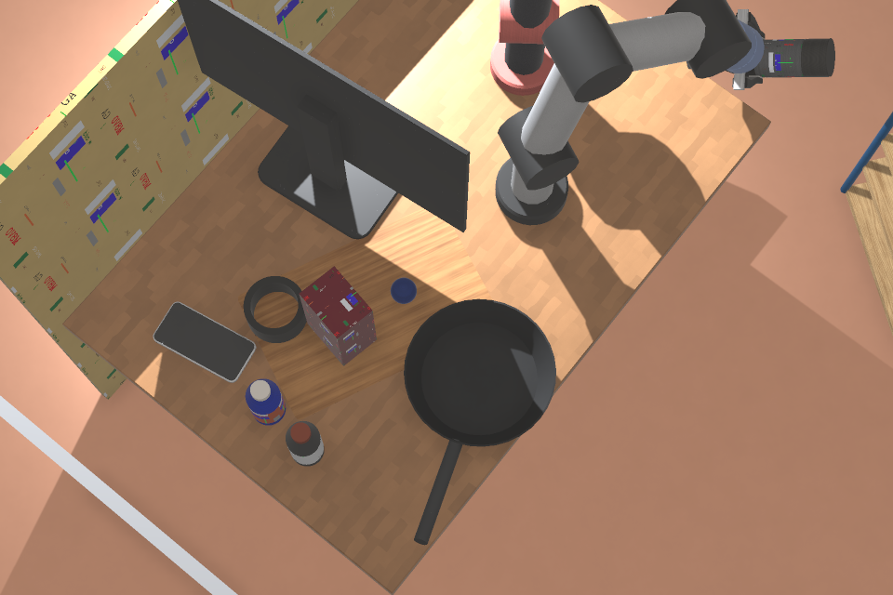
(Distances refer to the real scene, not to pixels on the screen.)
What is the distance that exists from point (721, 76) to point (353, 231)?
4.119 feet

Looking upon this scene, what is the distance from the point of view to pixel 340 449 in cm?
241.6

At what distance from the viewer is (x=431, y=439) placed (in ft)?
7.946

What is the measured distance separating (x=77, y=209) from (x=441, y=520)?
776 millimetres

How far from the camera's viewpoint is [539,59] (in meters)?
2.543

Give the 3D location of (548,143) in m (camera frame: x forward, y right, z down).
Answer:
(2.282, 0.152, -0.229)

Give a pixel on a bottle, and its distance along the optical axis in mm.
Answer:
(265,402), 2328 mm

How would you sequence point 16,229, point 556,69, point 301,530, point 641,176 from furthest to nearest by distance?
point 301,530 → point 641,176 → point 16,229 → point 556,69

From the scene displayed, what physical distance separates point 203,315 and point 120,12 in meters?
1.253

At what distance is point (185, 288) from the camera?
249.4 cm

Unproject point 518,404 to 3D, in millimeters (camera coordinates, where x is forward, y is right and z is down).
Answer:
(2435, 115, 171)

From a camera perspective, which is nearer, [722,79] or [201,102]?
[201,102]

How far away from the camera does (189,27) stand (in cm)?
234.9

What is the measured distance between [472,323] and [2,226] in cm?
74.5

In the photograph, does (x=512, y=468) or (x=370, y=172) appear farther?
(x=512, y=468)

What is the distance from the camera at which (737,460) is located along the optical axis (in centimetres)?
316.9

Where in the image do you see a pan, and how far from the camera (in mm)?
[476,382], 2445 mm

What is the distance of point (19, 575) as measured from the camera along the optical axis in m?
3.092

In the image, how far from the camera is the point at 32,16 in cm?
346.6
